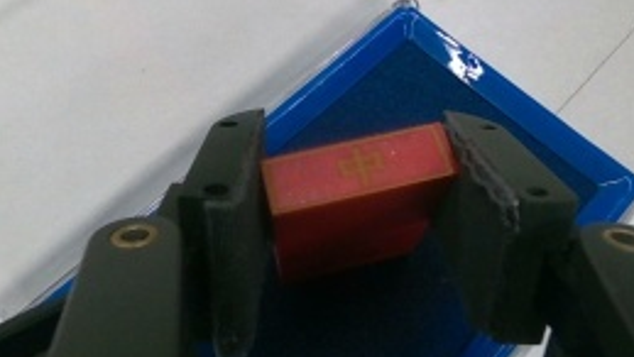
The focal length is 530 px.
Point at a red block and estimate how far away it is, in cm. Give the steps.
Pixel: (356, 199)
Edges: (272, 221), (451, 181)
Apparent span = √((451 − 272)² + (221 − 181)²) = 183 px
Actual span ≈ 3.0 cm
Distance from the camera = focal length × actual span / apparent span = 530 × 3.0 / 183 = 8.7 cm
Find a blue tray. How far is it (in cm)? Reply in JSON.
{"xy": [529, 125], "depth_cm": 14.3}
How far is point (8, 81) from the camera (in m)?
0.159
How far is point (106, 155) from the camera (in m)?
0.151
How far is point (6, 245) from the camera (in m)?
0.140
